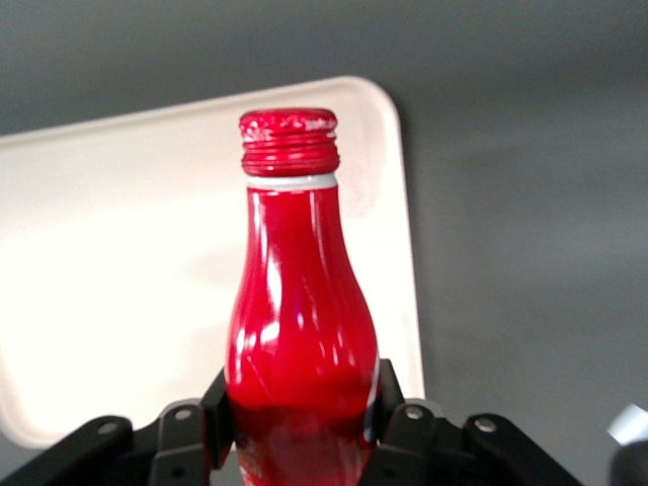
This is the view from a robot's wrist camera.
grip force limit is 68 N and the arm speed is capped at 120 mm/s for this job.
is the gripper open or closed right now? it's partly open, with its two black jaws on either side of the red bottle.
What depth does the camera see the tray at x=123, y=254 at (centimetres)? No need to be exact. Return JSON. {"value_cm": 31}
dist the bottle at x=295, y=305 to the tray at x=123, y=254 (centimetres)? No need to be exact. Return JSON. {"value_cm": 25}
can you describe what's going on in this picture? a shiny red bottle with a red cap stands between the black jaws of a gripper. behind it is a pale, rounded-corner tray on a plain grey surface, with bright light washing out part of the tray.
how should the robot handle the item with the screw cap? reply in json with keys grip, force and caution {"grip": "hold it around the body, not by the cap", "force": "firm but gentle", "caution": "keep it upright and watch for slipping on the glossy surface"}
What's the distance from my viewpoint to the bottle at x=295, y=305 (centimetres)? No need to be exact. Return JSON. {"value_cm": 11}
Work out how far the point at x=465, y=285 is from the camera's viewpoint. Answer in centimetres. No need to be exact. Return JSON. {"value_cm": 27}
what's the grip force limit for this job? the grip force limit is 68 N.
